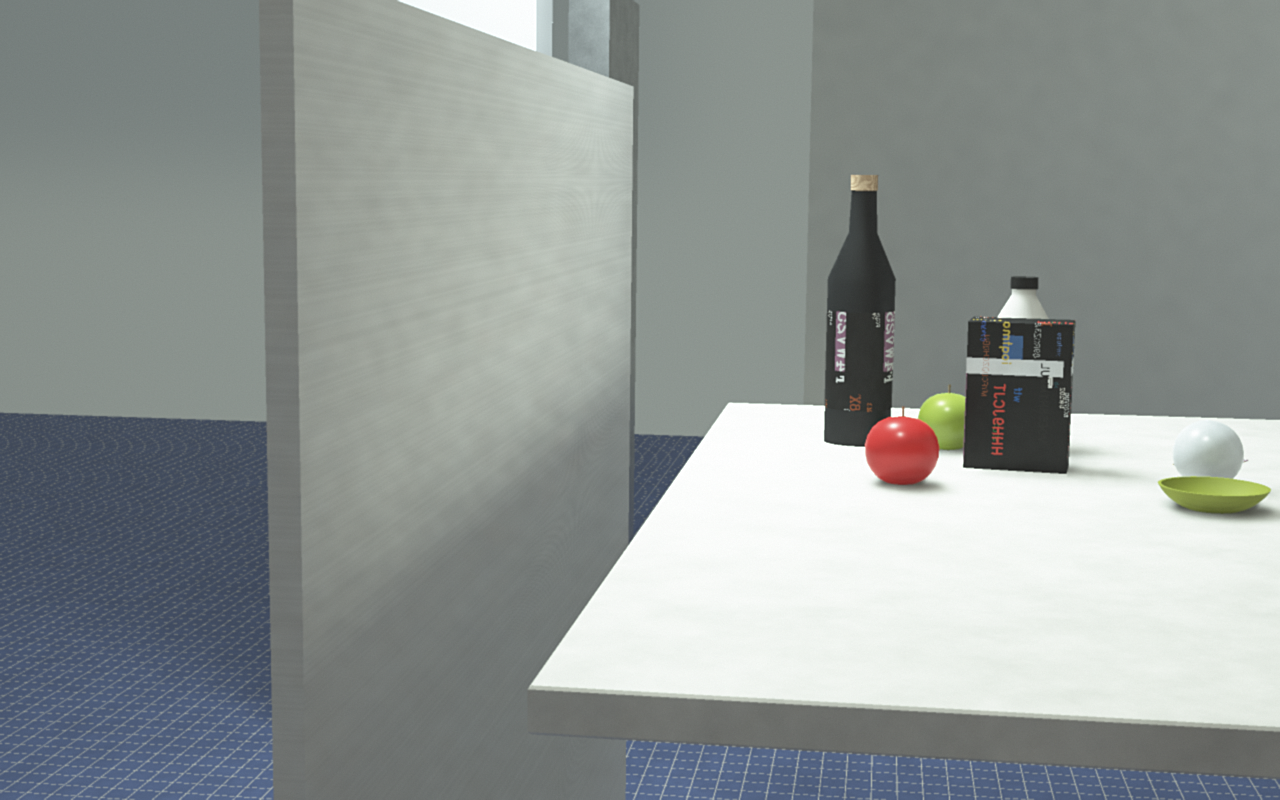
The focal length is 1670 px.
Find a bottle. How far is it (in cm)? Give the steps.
Location: (859, 326)
Edge pixels: (856, 446), (864, 175)
Size in pixels = sqrt((864 - 856)^2 + (446 - 175)^2) = 271 px
True size: about 30.1 cm
Depth = focal length * true size / size in pixels = 1670 * 30.1 / 271 = 185.5 cm
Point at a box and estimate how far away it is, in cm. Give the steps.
Location: (1018, 394)
Edge pixels: (1015, 470), (1022, 318)
Size in pixels = sqrt((1022 - 1015)^2 + (470 - 318)^2) = 152 px
True size: about 15.6 cm
Depth = focal length * true size / size in pixels = 1670 * 15.6 / 152 = 171.4 cm
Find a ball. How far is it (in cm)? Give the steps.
Location: (1208, 450)
Edge pixels: (1173, 446), (1243, 450)
Size in pixels = sqrt((1243 - 1173)^2 + (450 - 446)^2) = 70 px
True size: about 6.4 cm
Depth = focal length * true size / size in pixels = 1670 * 6.4 / 70 = 152.7 cm
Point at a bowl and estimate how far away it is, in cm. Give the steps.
Location: (1214, 485)
Edge pixels: (1163, 491), (1264, 498)
Size in pixels = sqrt((1264 - 1163)^2 + (498 - 491)^2) = 101 px
True size: about 8.6 cm
Depth = focal length * true size / size in pixels = 1670 * 8.6 / 101 = 142.2 cm
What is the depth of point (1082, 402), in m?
5.270
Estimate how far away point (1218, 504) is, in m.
1.491
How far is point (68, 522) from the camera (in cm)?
461.4
